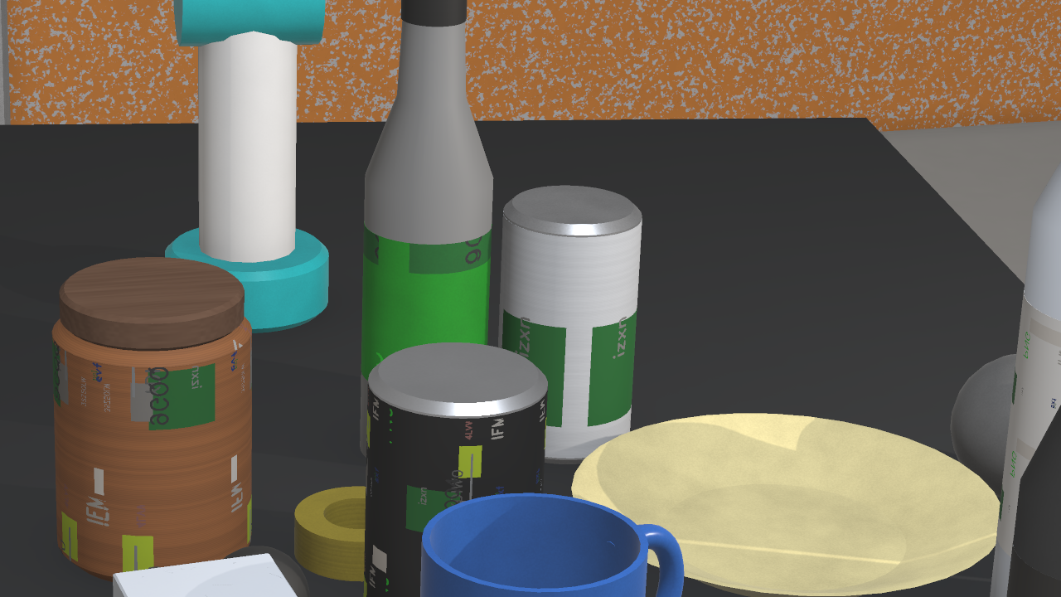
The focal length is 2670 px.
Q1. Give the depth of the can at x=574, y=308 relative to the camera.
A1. About 1.25 m

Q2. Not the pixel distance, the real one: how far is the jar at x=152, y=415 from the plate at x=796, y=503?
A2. About 0.31 m

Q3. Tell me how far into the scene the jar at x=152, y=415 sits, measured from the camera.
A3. About 1.11 m

